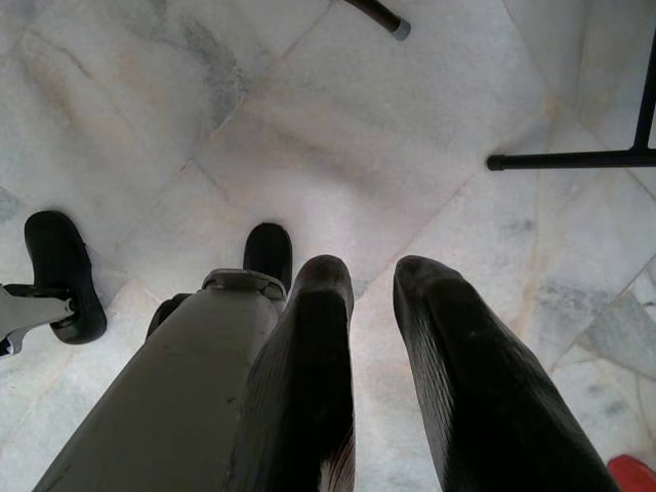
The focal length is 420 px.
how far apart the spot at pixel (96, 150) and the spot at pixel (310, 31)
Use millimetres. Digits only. 361
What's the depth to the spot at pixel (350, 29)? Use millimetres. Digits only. 618
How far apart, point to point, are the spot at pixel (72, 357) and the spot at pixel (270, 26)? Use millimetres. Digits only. 583
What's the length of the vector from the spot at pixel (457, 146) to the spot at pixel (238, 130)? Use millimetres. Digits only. 338
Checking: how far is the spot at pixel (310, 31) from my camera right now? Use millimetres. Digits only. 614
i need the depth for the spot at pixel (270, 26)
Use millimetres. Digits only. 610
